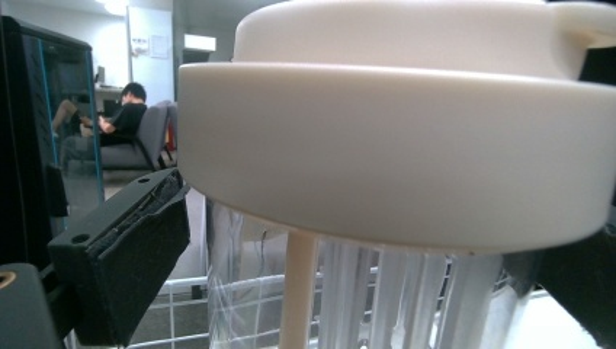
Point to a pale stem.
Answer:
(298,290)

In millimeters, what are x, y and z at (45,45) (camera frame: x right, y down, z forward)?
(-904, -444, 1078)

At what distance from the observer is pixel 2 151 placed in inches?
36.45

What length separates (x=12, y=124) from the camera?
0.937m

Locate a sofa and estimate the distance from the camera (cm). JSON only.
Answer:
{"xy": [150, 131], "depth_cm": 330.8}

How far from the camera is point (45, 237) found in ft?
3.526

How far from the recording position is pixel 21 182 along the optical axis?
3.228 ft

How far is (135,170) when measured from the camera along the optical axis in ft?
10.626

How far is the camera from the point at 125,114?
10.302ft

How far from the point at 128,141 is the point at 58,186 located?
2.320m

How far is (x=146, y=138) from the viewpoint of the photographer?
327.9cm

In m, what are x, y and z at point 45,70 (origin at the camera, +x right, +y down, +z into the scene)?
(-0.903, -0.358, 1.076)

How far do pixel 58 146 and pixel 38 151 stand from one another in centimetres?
17.6

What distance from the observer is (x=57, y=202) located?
1121 millimetres

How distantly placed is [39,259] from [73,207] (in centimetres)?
26.0

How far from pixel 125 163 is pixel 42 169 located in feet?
7.494
